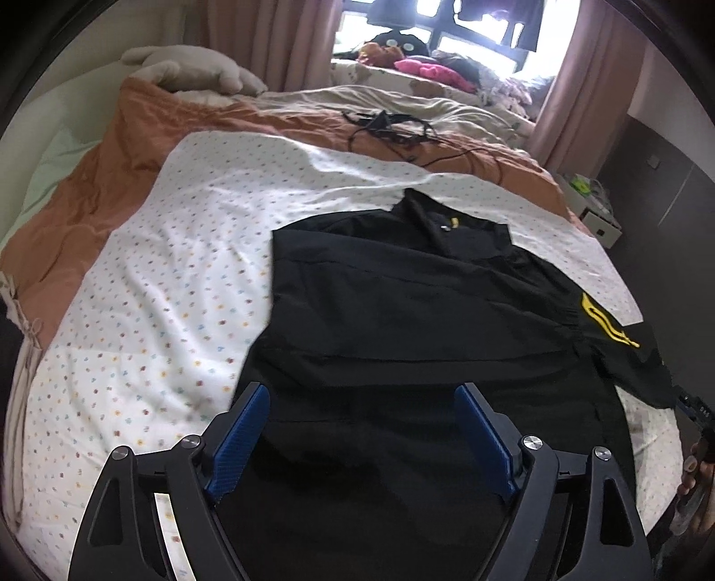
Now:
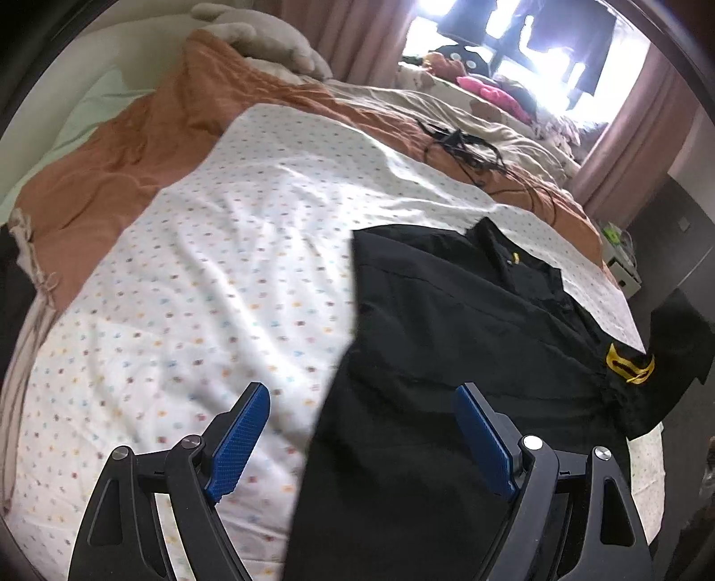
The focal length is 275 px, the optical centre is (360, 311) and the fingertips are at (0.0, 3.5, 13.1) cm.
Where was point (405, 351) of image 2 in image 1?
[315, 331]
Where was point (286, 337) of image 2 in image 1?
[209, 336]
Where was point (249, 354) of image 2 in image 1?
[180, 355]
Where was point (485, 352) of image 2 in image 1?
[412, 320]
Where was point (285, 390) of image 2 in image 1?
[207, 381]
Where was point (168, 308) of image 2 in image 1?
[121, 329]
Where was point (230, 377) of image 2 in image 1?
[167, 376]
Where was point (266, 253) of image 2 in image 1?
[196, 268]
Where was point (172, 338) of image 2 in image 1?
[124, 352]
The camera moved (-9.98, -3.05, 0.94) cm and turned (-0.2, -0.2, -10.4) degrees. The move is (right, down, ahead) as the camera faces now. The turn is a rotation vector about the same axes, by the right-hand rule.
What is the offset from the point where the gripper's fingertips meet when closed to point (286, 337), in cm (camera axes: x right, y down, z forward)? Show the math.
Same point in image 1: (209, 336)
Lens distortion: too large to triangulate
Estimated depth ≈ 27.9 cm
Right of the camera ≈ -7.7 cm
Down from the camera ≈ 2.7 cm
From the fingertips = (right, down, depth) - fingertips = (-7.7, 2.7, 27.9) - (0.0, 3.5, 13.1) = (-7.7, -0.8, 14.8) cm
Between the fingers? no
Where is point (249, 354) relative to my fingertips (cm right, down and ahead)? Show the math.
Same point in image 1: (180, 355)
Lens distortion: too large to triangulate
Estimated depth ≈ 25.0 cm
Right of the camera ≈ -10.7 cm
Down from the camera ≈ 4.2 cm
From the fingertips = (right, down, depth) - fingertips = (-10.7, 4.2, 25.0) - (0.0, 3.5, 13.1) = (-10.7, 0.7, 11.9) cm
Between the fingers? no
